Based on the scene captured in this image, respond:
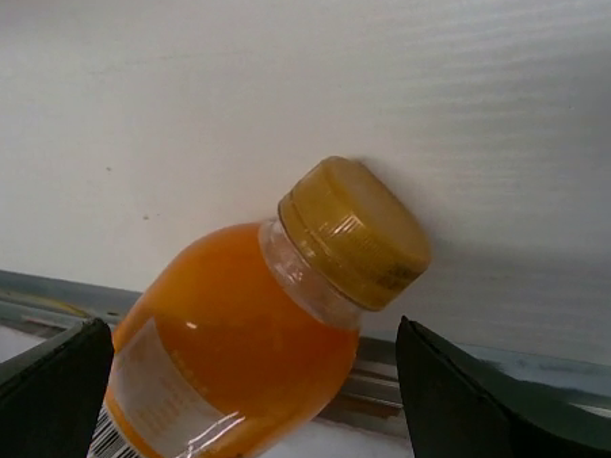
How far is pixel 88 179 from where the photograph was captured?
0.207 metres

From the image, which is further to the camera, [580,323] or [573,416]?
[580,323]

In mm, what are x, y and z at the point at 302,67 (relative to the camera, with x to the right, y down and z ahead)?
(-1, -45, 151)

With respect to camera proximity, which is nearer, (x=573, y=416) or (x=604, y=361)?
(x=573, y=416)

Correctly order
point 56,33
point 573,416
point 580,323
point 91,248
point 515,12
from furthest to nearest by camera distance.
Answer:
point 91,248
point 56,33
point 580,323
point 515,12
point 573,416

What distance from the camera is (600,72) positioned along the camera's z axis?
4.81 inches

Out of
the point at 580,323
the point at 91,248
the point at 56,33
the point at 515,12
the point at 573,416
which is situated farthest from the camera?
the point at 91,248

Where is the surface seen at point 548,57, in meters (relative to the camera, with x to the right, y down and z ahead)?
(0.054, -0.038, 0.125)

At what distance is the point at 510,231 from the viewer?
0.474ft

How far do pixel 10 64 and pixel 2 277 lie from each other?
12.2 centimetres

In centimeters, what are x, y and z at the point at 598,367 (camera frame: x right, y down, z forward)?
(8.2, 3.9, 14.9)

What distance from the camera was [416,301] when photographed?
0.542ft

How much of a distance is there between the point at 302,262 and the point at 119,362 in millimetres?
62

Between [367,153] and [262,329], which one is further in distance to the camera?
[367,153]

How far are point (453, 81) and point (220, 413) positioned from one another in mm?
102

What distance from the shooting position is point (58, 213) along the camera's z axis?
22.4 cm

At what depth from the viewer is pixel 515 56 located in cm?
12.8

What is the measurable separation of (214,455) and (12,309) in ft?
0.640

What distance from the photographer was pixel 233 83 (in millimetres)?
163

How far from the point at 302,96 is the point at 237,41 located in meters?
0.025

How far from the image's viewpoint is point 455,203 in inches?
5.82

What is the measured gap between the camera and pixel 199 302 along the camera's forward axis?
0.134m

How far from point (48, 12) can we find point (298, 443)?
18.6 cm
